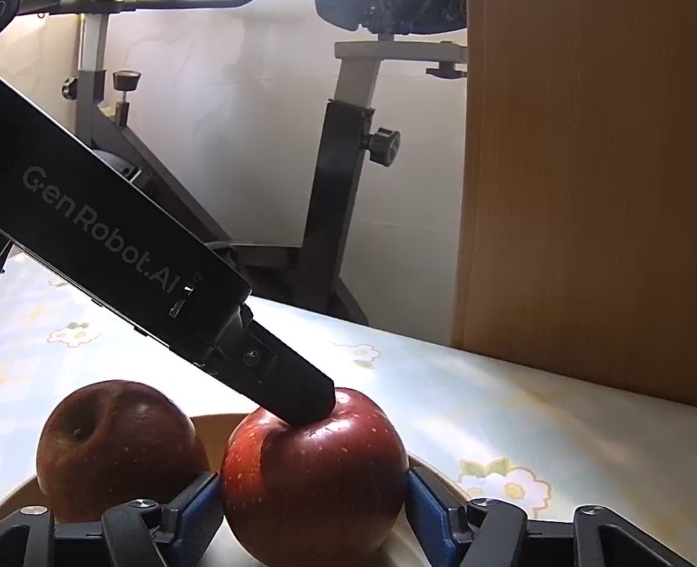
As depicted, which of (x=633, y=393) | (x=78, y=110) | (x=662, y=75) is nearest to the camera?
(x=662, y=75)

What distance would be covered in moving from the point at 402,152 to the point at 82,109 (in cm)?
65.6

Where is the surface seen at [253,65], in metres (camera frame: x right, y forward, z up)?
(-0.198, 1.007, 0.486)

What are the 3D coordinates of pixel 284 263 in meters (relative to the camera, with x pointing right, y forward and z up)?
(-0.102, 0.792, 0.033)

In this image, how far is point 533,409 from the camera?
252mm

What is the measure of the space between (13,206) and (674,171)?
308 millimetres

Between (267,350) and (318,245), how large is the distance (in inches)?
25.41

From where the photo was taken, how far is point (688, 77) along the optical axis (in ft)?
0.72

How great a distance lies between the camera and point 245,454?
0.12 m

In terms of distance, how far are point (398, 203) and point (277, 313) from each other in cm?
65.9

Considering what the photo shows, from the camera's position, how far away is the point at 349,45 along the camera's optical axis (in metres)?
0.62

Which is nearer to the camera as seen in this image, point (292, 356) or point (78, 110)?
point (292, 356)

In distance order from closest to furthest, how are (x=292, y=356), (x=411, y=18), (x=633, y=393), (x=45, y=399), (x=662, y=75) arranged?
1. (x=292, y=356)
2. (x=662, y=75)
3. (x=45, y=399)
4. (x=633, y=393)
5. (x=411, y=18)

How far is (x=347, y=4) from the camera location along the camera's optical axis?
529 mm

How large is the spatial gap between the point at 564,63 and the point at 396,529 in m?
0.26

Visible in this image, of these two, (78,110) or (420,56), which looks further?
(78,110)

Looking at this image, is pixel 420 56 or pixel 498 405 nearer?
pixel 498 405

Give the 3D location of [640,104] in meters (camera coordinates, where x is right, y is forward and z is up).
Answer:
(0.169, 0.239, 0.110)

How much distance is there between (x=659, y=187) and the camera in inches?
9.86

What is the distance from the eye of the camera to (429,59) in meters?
0.59

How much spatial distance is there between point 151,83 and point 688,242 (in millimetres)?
1221

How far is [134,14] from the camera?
107.3 cm

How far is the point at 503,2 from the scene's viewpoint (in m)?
0.26
